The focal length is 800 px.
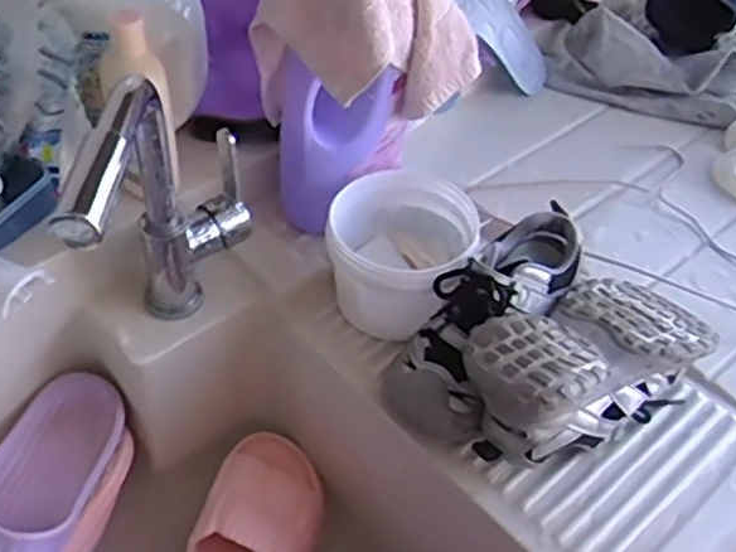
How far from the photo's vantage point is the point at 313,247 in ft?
2.49

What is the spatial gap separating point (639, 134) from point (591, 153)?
0.249 feet

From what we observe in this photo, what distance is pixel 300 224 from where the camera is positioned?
75.7 cm

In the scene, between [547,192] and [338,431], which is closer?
[338,431]

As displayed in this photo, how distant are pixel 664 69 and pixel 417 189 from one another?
0.42 metres

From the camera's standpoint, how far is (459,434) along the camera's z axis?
62.0cm

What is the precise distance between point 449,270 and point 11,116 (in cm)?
41.4

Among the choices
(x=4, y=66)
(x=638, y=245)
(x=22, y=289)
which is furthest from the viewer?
(x=638, y=245)

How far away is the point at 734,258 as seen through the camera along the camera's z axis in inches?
31.64

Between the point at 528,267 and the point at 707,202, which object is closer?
the point at 528,267

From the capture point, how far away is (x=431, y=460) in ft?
2.11

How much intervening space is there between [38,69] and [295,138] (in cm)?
22.4

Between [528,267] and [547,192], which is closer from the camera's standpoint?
[528,267]

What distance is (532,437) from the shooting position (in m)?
0.58

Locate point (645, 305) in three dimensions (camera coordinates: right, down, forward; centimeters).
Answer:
(23.0, 2.5, 67.5)

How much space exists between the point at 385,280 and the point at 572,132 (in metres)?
0.40

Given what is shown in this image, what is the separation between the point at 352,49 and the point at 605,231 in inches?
13.88

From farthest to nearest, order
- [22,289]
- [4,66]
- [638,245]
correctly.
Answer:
[638,245], [4,66], [22,289]

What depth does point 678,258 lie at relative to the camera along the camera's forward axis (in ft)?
2.60

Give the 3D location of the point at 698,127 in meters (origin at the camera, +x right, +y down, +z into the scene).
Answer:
(0.378, -0.170, 0.935)

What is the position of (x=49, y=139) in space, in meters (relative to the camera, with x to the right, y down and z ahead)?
(-0.274, -0.118, 0.679)

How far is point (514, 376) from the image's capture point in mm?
555

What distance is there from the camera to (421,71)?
668 mm
